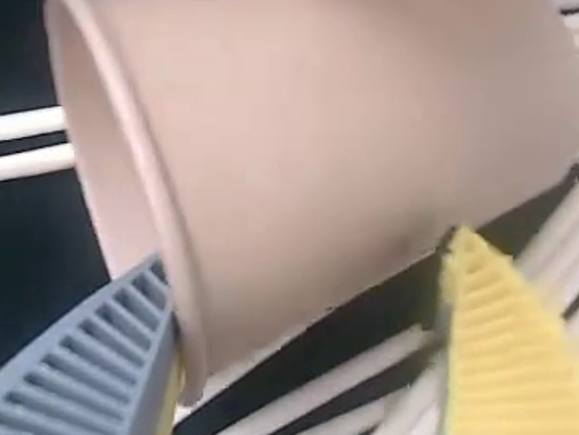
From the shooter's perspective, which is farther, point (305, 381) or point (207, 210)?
point (305, 381)

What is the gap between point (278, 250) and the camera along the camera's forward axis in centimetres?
12.5

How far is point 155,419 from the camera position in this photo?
10.2 centimetres

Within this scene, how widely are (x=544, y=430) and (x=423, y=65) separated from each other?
78 millimetres

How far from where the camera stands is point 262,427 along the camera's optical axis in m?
0.177

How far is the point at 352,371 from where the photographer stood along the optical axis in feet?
0.597

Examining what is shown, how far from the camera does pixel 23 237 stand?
173 millimetres

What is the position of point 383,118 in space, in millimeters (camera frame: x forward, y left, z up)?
(136, -18, 19)

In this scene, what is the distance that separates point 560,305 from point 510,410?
0.102 meters

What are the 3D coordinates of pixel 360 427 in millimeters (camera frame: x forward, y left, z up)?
(180, -17, -50)

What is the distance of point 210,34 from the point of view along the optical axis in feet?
0.410

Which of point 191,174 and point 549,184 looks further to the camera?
point 549,184

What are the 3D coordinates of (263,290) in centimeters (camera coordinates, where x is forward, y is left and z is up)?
(12.6, 0.4, -1.2)

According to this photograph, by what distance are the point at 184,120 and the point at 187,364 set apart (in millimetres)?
40

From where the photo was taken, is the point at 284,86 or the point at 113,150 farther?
the point at 113,150

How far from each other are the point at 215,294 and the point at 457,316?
0.124 ft

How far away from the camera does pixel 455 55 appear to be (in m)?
0.149

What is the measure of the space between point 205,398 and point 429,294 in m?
0.061

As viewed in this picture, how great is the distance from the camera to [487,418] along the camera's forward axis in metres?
0.091

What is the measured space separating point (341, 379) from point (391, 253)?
0.048 m

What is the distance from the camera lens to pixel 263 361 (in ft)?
0.594
